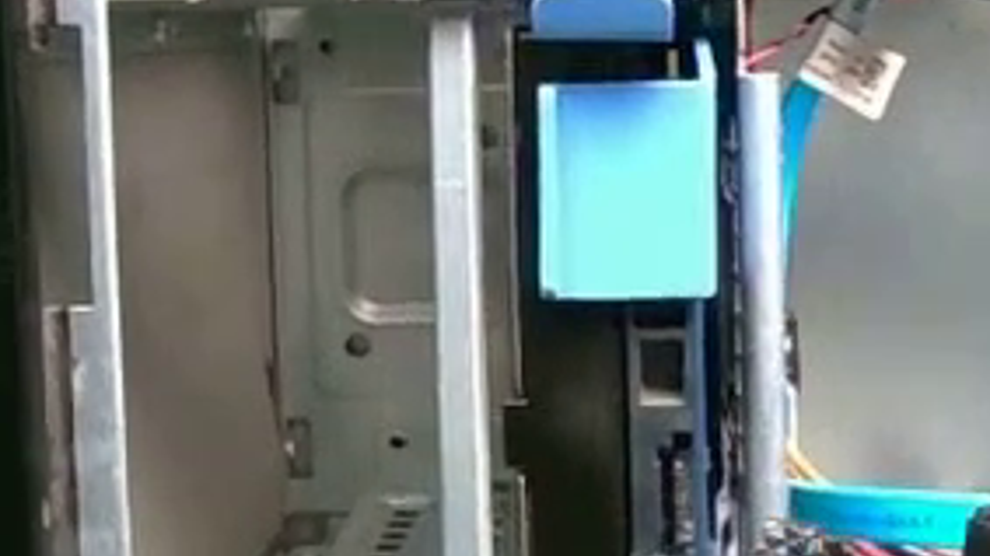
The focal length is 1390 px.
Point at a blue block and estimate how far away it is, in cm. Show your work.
Position in the image: (624, 148)
Endpoints: (626, 84), (631, 297)
Span in pixels = √((631 - 626)² + (297 - 84)²) = 213 px
Real span ≈ 2.6 cm
Depth = focal length · real span / span in pixels = 1390 · 2.6 / 213 = 17.0 cm
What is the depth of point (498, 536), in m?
0.175
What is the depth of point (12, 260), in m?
0.149
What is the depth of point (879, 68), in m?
0.262
